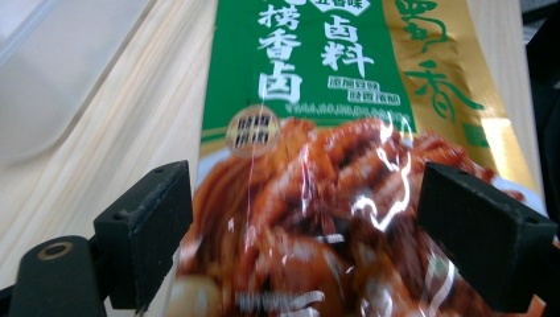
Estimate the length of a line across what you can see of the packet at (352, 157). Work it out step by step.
Physical size ≈ 16.2 cm
Endpoints: (201, 157), (522, 157)
Apparent size = 522 - 201 = 321 px
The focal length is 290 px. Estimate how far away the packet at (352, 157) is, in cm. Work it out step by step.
Distance = focal length · physical size / apparent size = 290 · 16.2 / 321 = 14.6 cm
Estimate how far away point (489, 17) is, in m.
0.199
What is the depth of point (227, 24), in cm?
16.7
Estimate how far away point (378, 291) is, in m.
0.107
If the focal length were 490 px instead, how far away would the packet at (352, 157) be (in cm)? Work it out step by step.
Distance = focal length · physical size / apparent size = 490 · 16.2 / 321 = 24.7 cm
